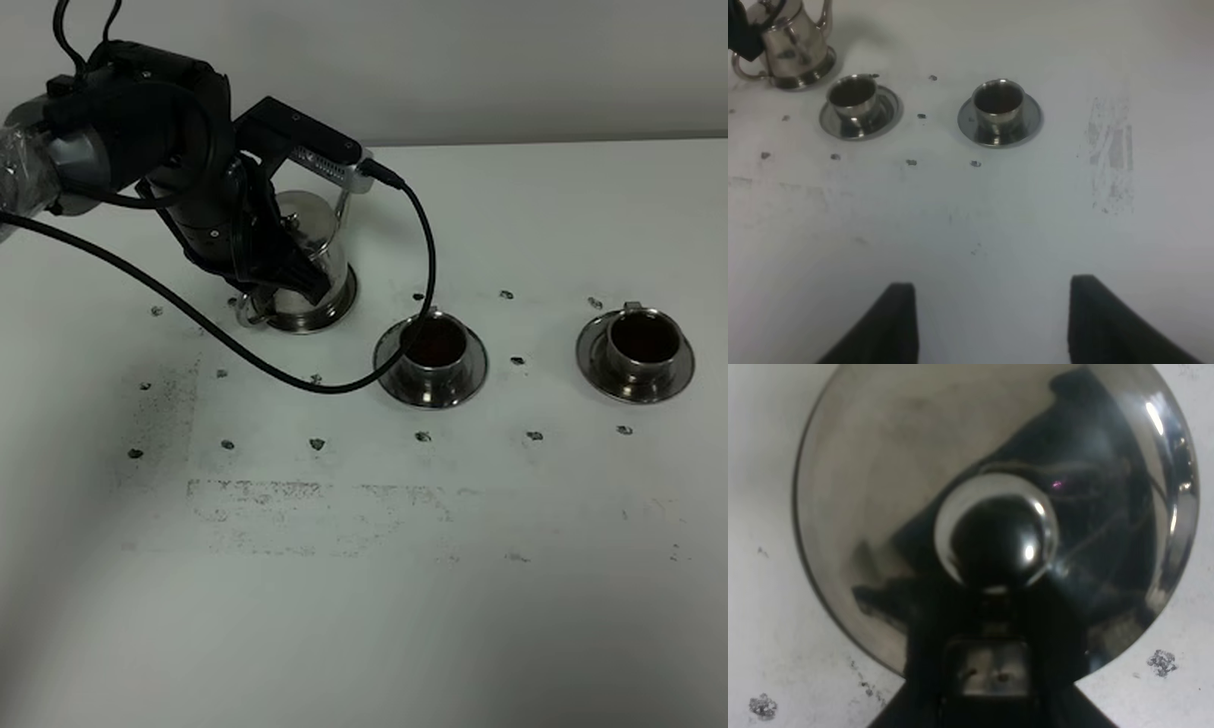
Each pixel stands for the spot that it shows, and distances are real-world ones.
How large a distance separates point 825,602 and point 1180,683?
0.460ft

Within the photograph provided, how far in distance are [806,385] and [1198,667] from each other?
182 mm

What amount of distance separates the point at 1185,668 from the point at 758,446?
183mm

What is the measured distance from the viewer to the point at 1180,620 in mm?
176

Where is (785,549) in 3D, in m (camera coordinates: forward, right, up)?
(0.181, -0.074, 0.000)

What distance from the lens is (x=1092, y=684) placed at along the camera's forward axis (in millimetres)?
180

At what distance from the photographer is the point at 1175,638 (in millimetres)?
176

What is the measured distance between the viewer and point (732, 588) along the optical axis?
0.604ft

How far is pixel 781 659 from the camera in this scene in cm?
18.6

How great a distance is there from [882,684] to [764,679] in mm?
48

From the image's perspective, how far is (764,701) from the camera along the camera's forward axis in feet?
0.617

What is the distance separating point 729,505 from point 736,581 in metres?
0.030

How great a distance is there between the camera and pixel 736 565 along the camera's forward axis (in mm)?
183

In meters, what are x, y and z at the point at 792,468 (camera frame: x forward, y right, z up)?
(0.177, -0.069, 0.031)

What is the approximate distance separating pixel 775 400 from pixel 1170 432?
0.145m

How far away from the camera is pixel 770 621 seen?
0.606ft

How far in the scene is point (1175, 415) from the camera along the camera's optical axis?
0.163 meters

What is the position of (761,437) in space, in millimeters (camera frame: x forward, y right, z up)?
(177, -81, 43)
